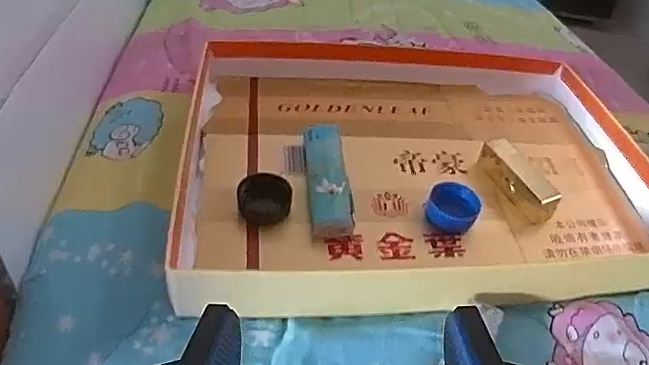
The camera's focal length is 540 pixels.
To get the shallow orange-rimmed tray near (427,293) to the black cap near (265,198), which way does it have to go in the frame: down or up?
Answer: up
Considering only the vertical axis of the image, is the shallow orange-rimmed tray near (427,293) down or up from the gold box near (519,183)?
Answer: down
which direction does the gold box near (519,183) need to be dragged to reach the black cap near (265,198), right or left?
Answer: left
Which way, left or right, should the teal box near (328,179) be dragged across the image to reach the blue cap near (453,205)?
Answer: right
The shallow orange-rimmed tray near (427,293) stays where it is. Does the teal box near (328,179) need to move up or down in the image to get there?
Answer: down
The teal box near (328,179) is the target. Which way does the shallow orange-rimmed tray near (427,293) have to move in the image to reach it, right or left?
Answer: left
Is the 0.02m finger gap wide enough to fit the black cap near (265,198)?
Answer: no
